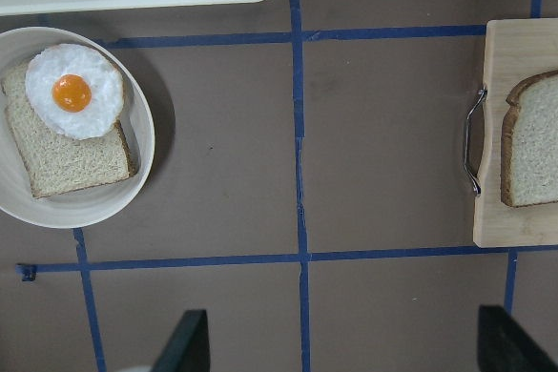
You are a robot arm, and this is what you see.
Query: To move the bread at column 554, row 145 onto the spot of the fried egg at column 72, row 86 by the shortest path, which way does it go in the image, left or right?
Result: left
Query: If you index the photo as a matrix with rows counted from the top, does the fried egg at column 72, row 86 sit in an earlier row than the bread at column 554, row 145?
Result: yes
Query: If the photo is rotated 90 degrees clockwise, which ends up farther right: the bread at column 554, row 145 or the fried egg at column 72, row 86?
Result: the fried egg
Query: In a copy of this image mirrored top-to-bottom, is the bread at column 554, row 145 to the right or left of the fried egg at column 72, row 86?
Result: right
